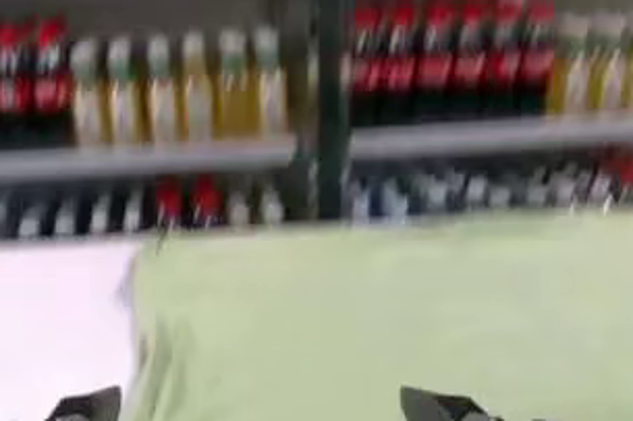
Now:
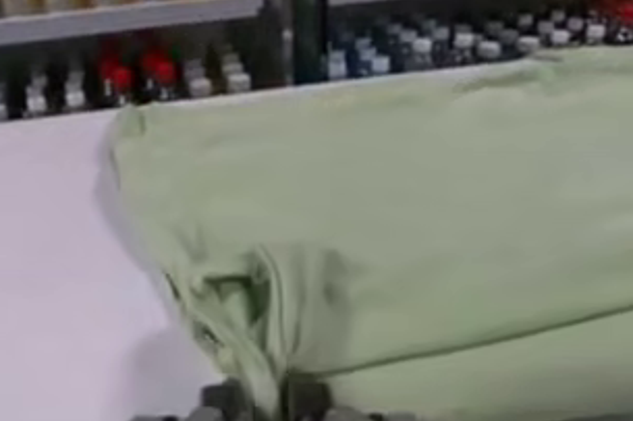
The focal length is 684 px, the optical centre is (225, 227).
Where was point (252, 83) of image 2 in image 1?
[284, 214]
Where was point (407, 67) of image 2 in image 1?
[421, 207]
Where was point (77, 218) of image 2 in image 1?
[104, 304]
